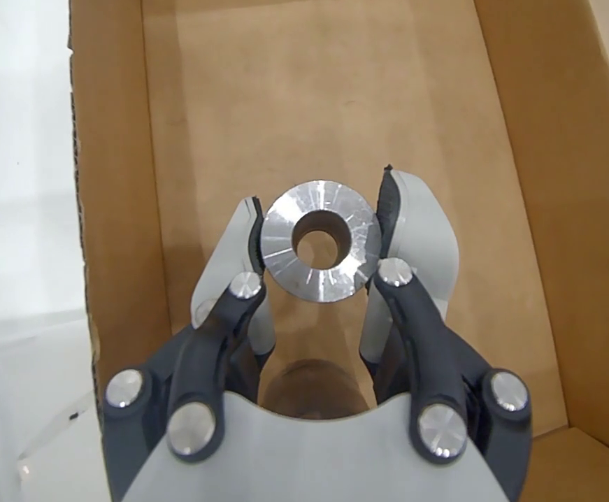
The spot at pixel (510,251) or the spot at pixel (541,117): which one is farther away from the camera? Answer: the spot at pixel (510,251)
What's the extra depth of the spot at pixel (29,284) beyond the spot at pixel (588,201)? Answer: 3.7 cm
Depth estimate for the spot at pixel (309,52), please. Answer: 17.4 cm
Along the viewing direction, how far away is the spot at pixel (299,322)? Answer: 17.7 cm
